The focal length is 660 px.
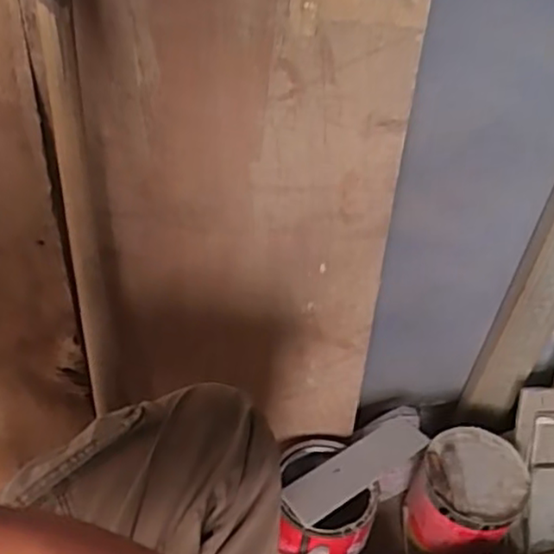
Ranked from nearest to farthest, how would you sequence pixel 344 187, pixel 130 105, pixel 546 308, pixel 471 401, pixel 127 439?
1. pixel 127 439
2. pixel 130 105
3. pixel 344 187
4. pixel 546 308
5. pixel 471 401

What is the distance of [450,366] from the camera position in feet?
3.420

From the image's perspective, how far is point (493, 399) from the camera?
1.052m

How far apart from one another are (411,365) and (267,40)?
0.598 m

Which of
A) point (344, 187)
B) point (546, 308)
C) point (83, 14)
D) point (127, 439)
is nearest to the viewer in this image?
point (127, 439)

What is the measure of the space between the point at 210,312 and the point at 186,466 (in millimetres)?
362

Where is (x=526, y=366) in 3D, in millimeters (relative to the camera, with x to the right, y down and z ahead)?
(385, 138, 1011)

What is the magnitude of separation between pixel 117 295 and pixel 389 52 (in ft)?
1.358

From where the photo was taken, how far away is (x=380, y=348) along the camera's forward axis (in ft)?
3.450

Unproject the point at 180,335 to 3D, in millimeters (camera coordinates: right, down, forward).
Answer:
(-126, 76, 860)

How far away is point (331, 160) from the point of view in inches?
29.09

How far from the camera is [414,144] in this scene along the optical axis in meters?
0.808

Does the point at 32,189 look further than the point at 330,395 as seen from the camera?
No

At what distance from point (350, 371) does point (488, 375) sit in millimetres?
259

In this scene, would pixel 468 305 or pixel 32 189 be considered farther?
pixel 468 305

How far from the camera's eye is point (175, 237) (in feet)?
2.506

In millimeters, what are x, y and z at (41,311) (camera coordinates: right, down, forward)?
(-266, 39, 747)

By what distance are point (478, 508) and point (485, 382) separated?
0.700 ft

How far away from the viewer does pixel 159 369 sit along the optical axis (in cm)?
88.6

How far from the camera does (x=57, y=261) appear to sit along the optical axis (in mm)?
727

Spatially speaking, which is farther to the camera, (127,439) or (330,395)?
(330,395)

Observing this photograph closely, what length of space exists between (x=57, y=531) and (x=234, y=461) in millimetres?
233

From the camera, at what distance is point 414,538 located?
3.310 feet
